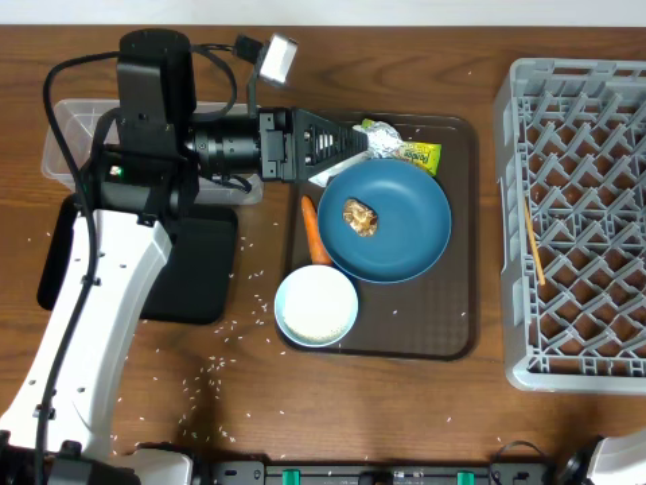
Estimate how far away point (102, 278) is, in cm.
44.8
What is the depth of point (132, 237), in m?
0.463
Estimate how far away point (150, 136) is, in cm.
51.4
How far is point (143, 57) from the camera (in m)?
0.483
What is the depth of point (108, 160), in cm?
49.5
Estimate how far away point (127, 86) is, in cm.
48.7
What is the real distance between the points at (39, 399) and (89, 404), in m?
0.032
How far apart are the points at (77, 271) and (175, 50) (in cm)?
19.1
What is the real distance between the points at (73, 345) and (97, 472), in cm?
8.7
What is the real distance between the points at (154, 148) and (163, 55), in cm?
7.9
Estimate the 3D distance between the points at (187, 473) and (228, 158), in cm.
35.8
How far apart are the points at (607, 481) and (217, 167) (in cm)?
51.5
